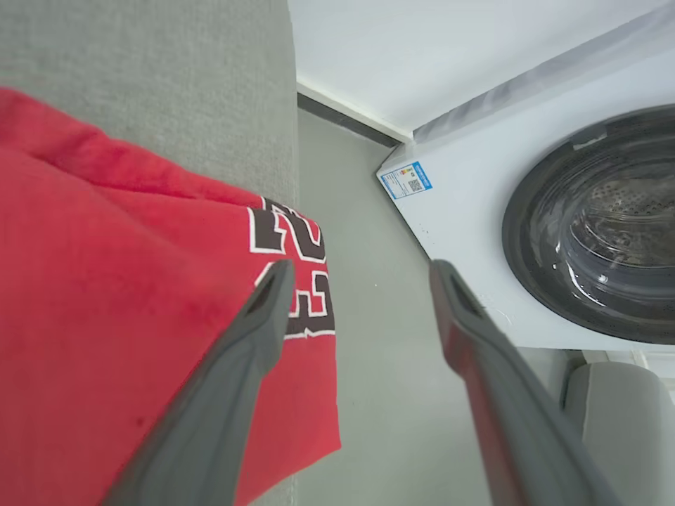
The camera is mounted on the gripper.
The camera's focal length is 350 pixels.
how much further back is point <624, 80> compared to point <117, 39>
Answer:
Point <624, 80> is farther by 24.5 cm.
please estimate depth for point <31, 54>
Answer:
The camera is 13.5 cm from point <31, 54>.
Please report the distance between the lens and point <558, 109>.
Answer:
Approximately 46.1 cm.
